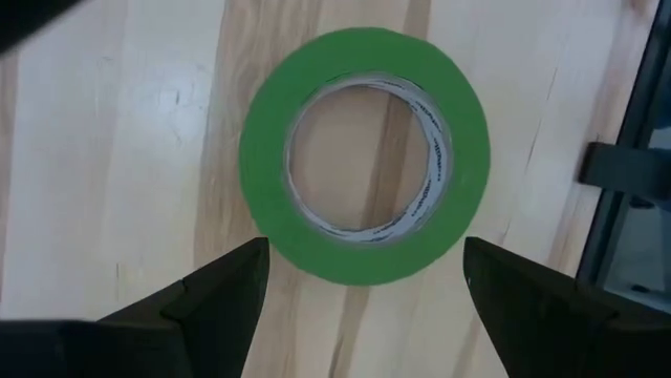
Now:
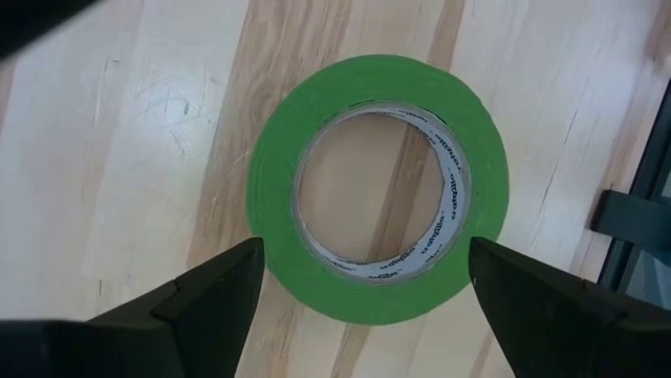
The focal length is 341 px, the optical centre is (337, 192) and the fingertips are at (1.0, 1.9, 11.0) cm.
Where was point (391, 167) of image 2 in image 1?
[377, 135]
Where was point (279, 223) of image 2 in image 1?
[275, 199]
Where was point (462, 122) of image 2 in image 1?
[440, 87]
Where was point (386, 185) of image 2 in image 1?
[373, 153]
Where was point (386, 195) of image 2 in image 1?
[374, 163]
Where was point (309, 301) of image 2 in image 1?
[309, 268]
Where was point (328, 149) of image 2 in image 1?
[314, 124]
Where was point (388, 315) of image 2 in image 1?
[386, 275]
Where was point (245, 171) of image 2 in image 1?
[238, 152]
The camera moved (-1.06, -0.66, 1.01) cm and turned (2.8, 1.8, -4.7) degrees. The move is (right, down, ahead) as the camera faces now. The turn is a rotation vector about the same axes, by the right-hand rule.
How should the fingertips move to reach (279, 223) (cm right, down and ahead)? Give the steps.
Match in image 1: (275, 199)
Lens distortion: small, but the shift is too small to rely on once the turn is undone
Depth by eye: about 16.4 cm
Right of the camera = (x - centre x) * depth / focal length = (279 - 337) * 16.4 / 341 = -2.8 cm
Down from the camera = (y - centre y) * depth / focal length = (223 - 192) * 16.4 / 341 = 1.5 cm
Offset = (right, down, depth) - fingertips = (-2.8, 1.5, 16.4) - (1.0, 1.9, 11.0) = (-3.8, -0.4, 5.4) cm
Would closing now pinch that exact spot? no
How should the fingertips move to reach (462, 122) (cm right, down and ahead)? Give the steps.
Match in image 1: (440, 87)
Lens distortion: small
With the camera's turn undone = (440, 87) rotated by (-2.8, -1.8, 4.7) degrees = (435, 114)
Shift in x = 435 - 462 = -27 px
Pixels from centre = 435 - 337 = 98 px
Depth = (focal length * move right - pixels from centre * move ahead) / shift = (341 * (-1.06) - 98 * 1.01) / (-27) = (-361.46 - 98.98) / (-27) = -460.44 / (-27) = 17.1 cm
Right of the camera = (x - centre x) * depth / focal length = (462 - 337) * 17.1 / 341 = 6.3 cm
Down from the camera = (y - centre y) * depth / focal length = (122 - 192) * 17.1 / 341 = -3.5 cm
Offset = (right, down, depth) - fingertips = (6.3, -3.5, 17.1) - (1.0, 1.9, 11.0) = (5.3, -5.4, 6.1) cm
Would closing now pinch that exact spot? no
